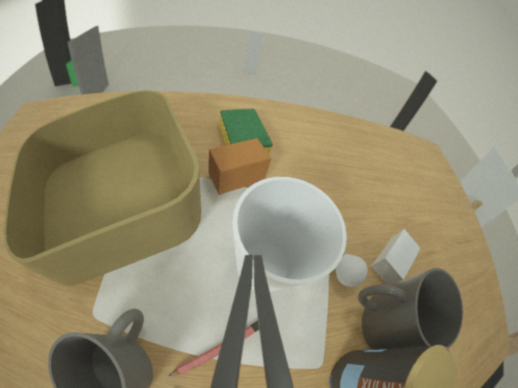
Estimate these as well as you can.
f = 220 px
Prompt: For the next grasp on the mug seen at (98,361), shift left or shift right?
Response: Left.

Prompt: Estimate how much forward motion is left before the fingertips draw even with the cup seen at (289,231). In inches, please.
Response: 3.2 in.

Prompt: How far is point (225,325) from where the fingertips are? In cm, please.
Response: 11.8 cm.

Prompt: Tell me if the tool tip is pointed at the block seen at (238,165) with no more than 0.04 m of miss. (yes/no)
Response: Yes.

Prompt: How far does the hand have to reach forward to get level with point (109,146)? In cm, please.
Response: 19.9 cm.

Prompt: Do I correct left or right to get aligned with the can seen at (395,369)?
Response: Right.

